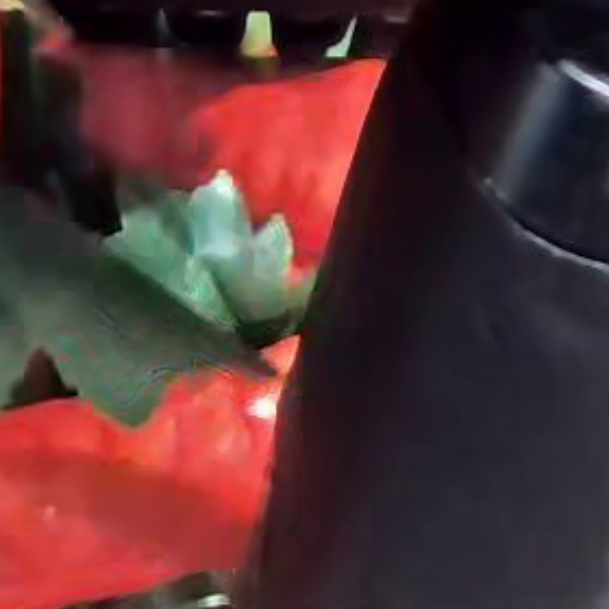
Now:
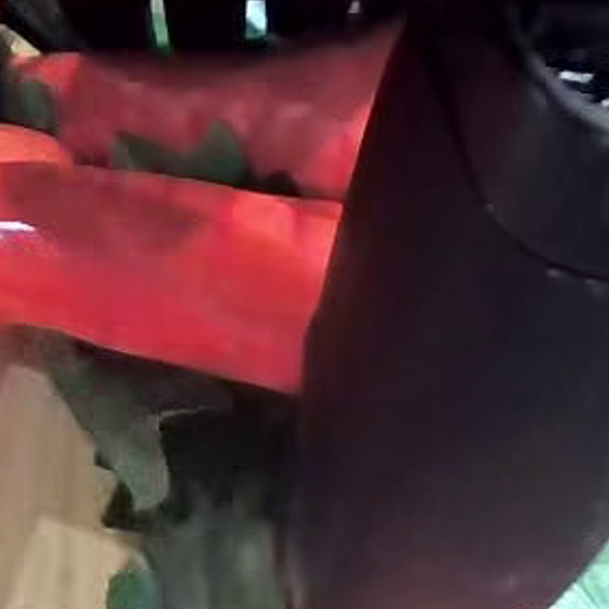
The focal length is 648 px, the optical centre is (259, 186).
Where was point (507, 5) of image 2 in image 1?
on the gripper
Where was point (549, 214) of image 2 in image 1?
on the gripper
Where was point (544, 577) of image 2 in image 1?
on the gripper
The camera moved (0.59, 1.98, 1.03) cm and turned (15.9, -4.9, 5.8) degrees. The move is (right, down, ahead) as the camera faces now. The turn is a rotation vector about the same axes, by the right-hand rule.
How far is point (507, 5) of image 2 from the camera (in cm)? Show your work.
In image 1: it moves with the camera, so can't triangulate
Depth by eye: about 4.9 cm
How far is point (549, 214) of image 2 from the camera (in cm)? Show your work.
In image 1: it moves with the camera, so can't triangulate
Depth by eye: about 4.6 cm
